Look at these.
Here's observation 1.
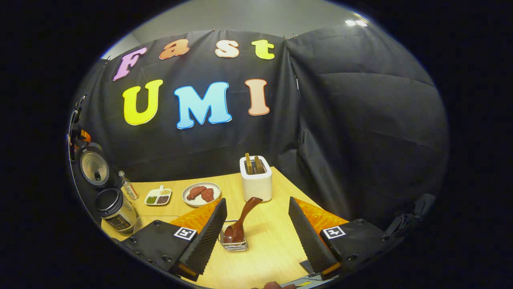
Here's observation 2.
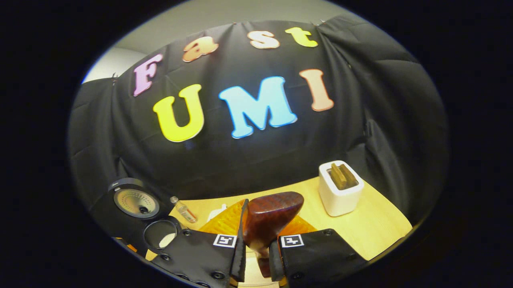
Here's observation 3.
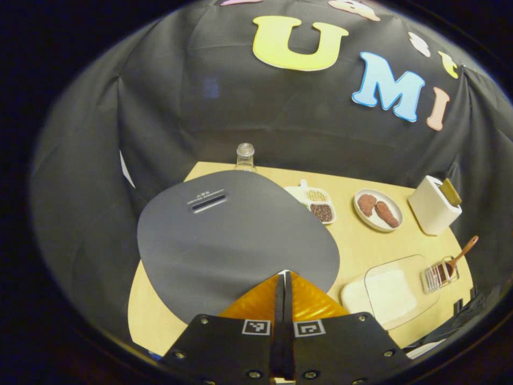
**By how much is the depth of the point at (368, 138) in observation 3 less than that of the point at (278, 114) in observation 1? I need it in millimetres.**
374 millimetres

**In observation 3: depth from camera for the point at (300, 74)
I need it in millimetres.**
456 millimetres

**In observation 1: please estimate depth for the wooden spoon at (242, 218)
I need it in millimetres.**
308 millimetres

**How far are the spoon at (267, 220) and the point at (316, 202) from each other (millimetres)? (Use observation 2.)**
557 millimetres

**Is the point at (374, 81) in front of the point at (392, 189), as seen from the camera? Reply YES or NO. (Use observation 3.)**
YES

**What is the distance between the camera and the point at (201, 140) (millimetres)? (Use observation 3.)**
669 millimetres

